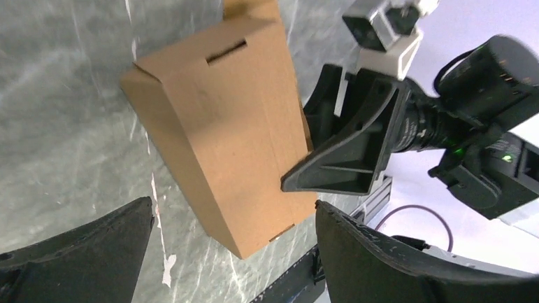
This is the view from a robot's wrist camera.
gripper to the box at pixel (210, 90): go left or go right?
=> left
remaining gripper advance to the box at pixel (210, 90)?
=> approximately 7.8cm
